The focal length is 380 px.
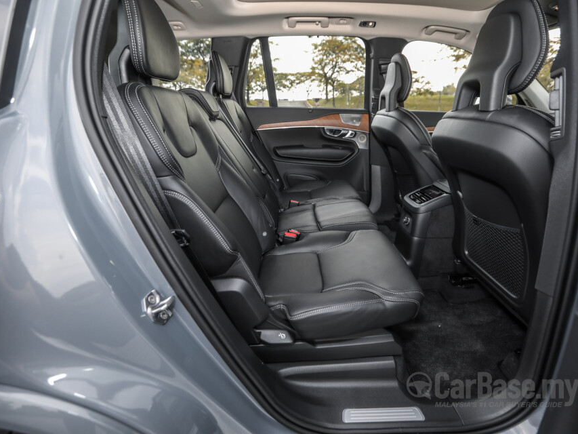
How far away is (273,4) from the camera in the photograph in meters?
2.58

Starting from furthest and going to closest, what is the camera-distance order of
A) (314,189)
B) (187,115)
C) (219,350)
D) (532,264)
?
(314,189), (187,115), (532,264), (219,350)

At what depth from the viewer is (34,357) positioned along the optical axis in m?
0.68

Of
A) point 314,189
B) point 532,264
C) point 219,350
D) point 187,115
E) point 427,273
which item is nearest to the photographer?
point 219,350

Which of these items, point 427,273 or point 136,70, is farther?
point 427,273

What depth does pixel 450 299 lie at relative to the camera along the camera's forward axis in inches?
71.8

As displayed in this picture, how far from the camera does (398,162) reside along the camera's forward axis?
2.35 meters

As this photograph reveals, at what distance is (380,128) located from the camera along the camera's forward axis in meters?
2.29

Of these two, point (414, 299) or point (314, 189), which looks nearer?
point (414, 299)

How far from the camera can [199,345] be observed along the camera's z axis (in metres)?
0.77

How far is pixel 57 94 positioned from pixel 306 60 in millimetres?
2831

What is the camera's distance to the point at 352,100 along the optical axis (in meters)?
3.26

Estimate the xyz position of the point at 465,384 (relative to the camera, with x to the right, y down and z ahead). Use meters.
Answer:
(0.58, 0.55, 1.22)

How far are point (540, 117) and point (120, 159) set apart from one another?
38.1 inches

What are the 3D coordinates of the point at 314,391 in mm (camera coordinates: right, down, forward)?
(74, 495, 1073)

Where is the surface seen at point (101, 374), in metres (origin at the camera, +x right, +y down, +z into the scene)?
(-0.33, 0.28, 0.69)

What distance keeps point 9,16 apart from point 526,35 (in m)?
1.12

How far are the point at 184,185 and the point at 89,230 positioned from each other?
0.38 meters

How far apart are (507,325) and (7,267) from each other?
5.78 ft

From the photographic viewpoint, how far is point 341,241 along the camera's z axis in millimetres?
1604

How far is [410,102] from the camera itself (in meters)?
2.96

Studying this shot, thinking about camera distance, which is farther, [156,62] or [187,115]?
[187,115]

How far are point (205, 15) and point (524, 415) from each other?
2795mm
